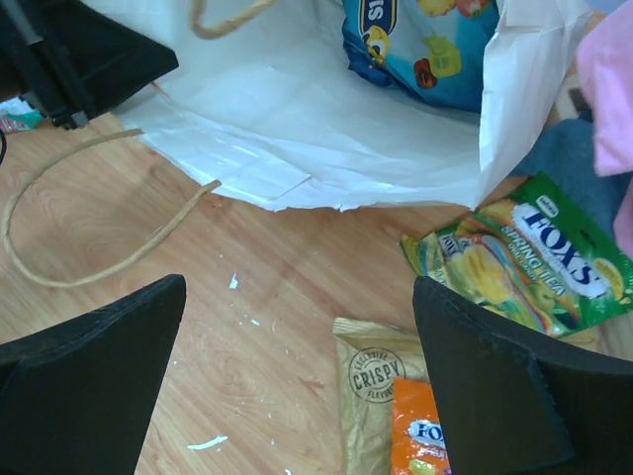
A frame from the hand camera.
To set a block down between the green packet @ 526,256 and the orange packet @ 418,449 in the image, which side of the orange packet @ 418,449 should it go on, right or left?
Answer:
right
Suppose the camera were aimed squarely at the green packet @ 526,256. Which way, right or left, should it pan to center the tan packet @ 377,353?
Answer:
left
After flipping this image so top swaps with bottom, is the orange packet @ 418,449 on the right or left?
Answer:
right
